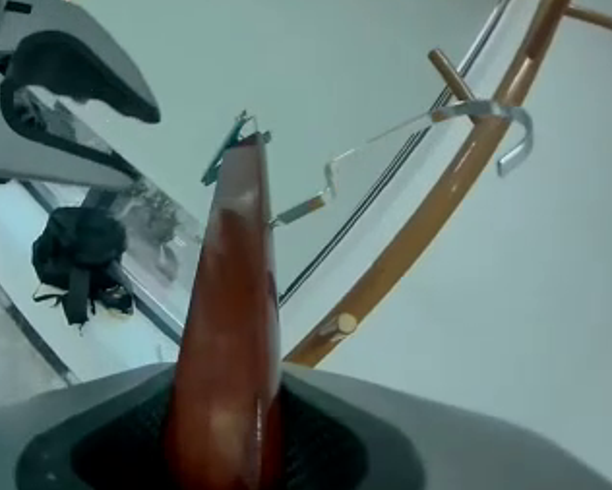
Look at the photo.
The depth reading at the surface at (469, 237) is 83.7 centimetres.
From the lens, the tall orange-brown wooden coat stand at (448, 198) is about 29.5 centimetres away.
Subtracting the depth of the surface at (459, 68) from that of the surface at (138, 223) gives 23.6 centimetres.
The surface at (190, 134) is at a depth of 99.3 centimetres.
